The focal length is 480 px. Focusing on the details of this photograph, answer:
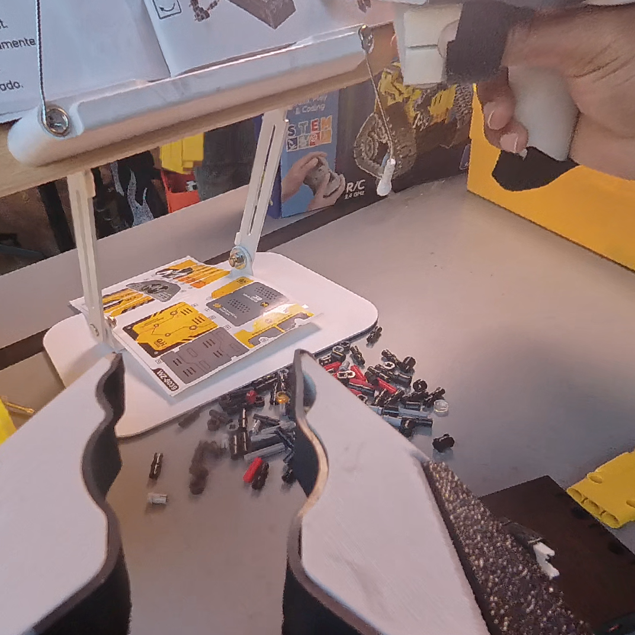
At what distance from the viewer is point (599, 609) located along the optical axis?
0.540 feet

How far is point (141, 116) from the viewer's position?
21.3 cm

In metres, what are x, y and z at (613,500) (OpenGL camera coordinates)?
(0.125, -0.083, -0.227)

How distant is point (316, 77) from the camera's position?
0.999 ft

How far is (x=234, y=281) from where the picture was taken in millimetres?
403

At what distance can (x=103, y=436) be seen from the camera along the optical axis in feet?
0.297

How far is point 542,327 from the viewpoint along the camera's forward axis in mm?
360

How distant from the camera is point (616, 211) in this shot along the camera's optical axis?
424 mm

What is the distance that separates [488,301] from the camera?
15.39 inches

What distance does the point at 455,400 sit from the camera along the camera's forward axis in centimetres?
29.5
